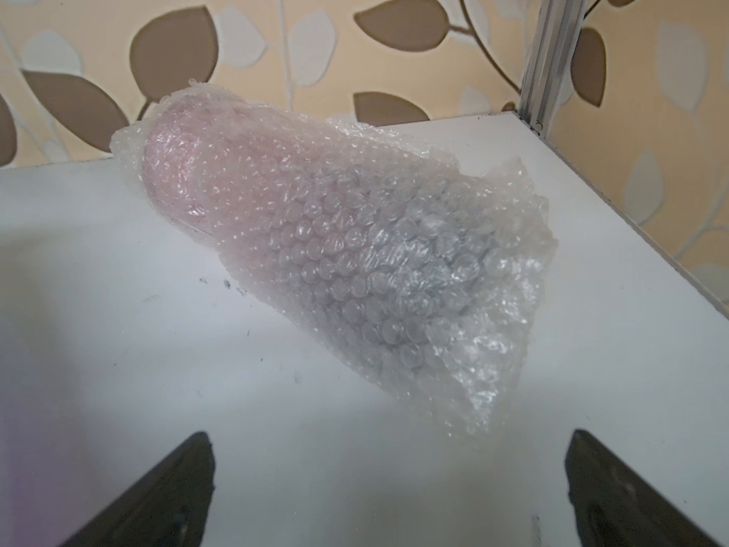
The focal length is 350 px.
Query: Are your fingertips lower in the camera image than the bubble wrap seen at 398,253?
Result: yes
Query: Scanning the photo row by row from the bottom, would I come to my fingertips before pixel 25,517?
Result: no
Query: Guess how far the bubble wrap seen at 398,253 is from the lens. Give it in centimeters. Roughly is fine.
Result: 16
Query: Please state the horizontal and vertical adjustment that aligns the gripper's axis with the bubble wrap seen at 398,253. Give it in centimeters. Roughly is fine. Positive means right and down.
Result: +1, -2
